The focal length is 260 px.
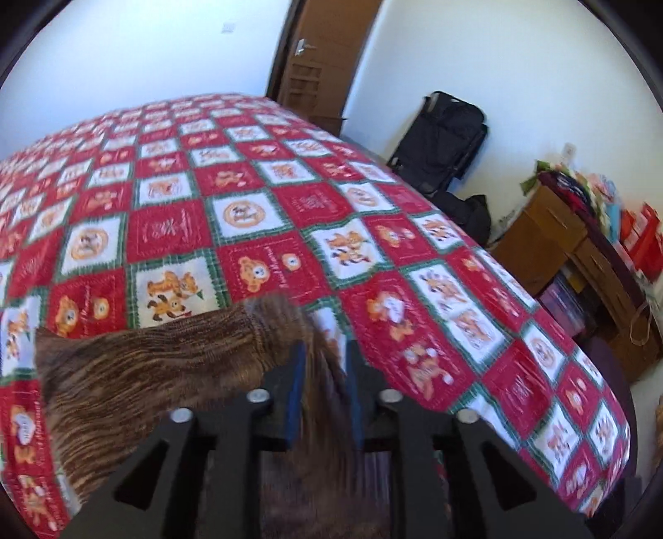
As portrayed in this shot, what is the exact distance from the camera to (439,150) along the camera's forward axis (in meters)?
1.469

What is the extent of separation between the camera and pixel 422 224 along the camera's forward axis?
0.384 metres

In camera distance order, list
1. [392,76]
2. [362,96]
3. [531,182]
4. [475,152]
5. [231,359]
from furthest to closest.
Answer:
[362,96] > [392,76] > [475,152] > [531,182] > [231,359]

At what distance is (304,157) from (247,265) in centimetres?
29.0

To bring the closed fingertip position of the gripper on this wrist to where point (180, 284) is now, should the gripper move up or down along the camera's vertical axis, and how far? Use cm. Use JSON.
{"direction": "up", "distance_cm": 3.3}

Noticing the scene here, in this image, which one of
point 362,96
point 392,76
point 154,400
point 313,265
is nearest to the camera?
point 154,400

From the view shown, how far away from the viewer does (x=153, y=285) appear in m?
0.192

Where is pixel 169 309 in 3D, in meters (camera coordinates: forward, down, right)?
(0.185, 0.023, -0.131)

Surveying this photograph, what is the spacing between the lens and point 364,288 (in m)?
0.254

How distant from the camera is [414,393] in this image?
0.622 feet

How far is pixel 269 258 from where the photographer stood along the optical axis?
0.827ft

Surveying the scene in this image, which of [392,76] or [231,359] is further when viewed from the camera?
[392,76]

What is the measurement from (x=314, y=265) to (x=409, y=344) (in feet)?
0.399

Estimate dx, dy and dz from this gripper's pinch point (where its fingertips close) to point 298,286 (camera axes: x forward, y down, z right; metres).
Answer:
(0.107, -0.031, -0.023)

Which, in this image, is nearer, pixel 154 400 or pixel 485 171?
pixel 154 400

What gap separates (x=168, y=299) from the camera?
190 mm

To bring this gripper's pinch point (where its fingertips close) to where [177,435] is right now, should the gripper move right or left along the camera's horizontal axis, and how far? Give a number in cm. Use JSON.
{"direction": "left", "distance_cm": 3.8}

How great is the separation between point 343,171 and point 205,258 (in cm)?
30.8

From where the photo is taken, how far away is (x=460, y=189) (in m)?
1.571

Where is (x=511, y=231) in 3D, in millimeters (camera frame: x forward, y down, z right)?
(938, -242, 884)

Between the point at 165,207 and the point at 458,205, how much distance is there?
162.6 cm

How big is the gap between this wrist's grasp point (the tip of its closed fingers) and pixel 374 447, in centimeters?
7.3

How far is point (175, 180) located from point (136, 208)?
8.3 cm

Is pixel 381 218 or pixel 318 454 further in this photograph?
pixel 381 218

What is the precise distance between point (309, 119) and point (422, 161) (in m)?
1.007

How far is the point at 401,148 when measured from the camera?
5.661 ft

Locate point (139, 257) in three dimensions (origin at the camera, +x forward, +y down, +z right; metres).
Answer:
(0.202, -0.025, -0.183)
